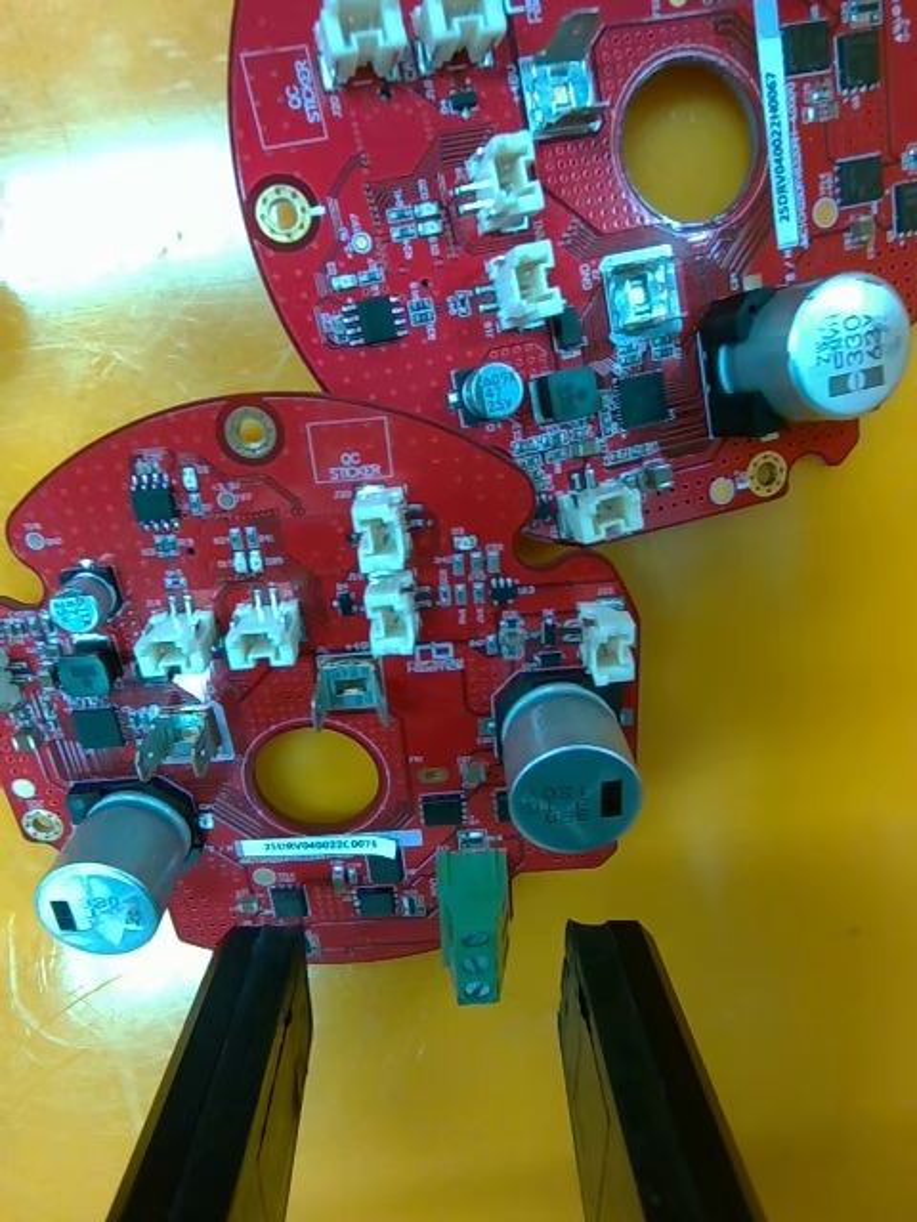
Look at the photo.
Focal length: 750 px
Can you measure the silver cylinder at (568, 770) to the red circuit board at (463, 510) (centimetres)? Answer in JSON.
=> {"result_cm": 3.4}
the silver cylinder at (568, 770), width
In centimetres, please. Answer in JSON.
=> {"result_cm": 1.6}
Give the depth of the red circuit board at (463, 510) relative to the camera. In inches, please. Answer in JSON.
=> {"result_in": 3.7}
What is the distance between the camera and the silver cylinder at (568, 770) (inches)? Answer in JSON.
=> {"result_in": 3.6}
